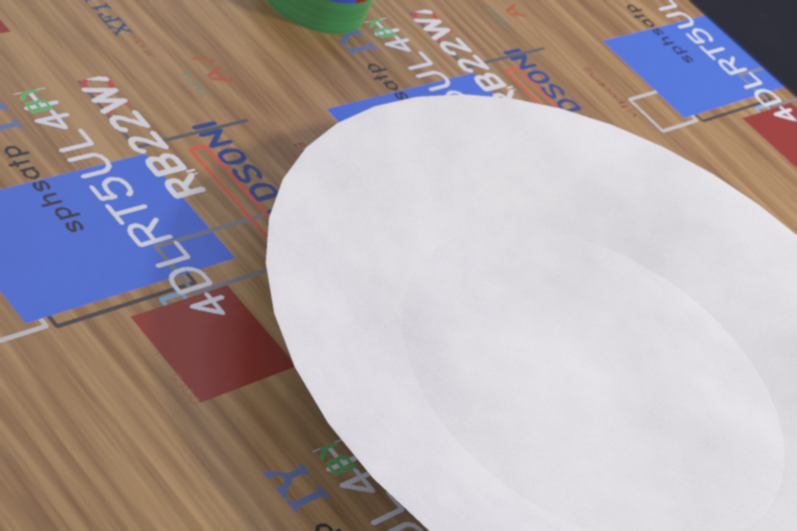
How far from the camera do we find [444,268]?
23.41 inches

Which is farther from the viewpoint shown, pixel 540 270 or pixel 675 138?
pixel 675 138

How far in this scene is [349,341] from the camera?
538 mm

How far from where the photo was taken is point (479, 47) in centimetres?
71.2

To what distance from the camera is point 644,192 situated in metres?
0.656

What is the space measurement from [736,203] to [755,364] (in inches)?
2.81

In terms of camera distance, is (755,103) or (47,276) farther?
(755,103)

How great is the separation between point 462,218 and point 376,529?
147 millimetres

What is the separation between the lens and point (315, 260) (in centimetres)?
55.3

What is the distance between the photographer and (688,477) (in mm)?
565

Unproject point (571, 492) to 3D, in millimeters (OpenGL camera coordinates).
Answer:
(53, -70, -540)

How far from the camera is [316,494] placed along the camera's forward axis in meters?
0.505

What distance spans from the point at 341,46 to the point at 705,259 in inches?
6.30

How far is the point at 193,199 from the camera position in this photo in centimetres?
57.7

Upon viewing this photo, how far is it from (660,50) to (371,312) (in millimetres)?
266

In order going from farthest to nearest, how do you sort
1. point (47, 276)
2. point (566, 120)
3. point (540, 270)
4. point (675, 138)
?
1. point (675, 138)
2. point (566, 120)
3. point (540, 270)
4. point (47, 276)

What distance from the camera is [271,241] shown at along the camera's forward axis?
0.544 metres

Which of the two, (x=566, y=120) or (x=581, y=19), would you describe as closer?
(x=566, y=120)

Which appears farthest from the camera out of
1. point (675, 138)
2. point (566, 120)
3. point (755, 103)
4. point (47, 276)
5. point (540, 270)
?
point (755, 103)

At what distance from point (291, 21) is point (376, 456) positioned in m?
0.233

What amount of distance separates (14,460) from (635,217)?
0.269 m

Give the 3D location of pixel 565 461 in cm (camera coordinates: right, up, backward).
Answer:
(5.2, -6.1, -54.9)

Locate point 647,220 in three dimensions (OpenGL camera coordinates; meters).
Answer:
(0.092, 0.017, -0.650)
